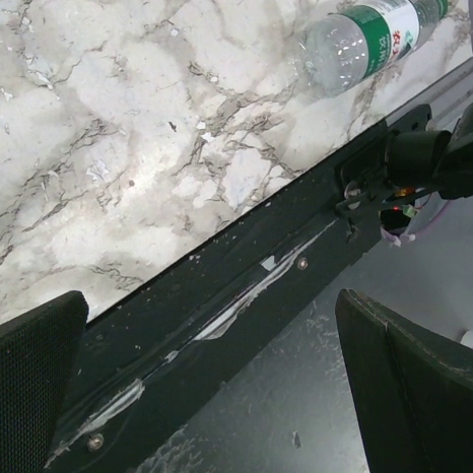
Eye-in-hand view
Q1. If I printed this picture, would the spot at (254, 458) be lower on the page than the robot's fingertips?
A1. yes

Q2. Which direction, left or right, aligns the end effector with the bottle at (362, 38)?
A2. right

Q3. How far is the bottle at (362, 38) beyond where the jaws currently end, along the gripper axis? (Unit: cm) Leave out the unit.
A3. 27.4

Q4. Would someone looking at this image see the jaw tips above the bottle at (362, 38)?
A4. no

